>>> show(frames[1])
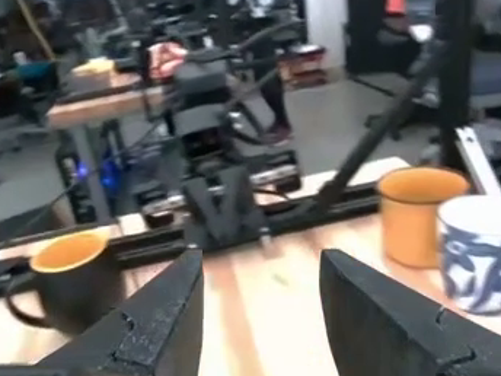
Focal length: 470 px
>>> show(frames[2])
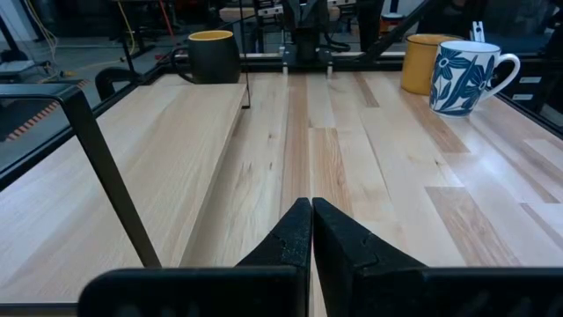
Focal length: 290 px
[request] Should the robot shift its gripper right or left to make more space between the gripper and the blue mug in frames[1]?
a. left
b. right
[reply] a
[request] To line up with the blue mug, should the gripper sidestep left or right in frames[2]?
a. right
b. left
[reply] a
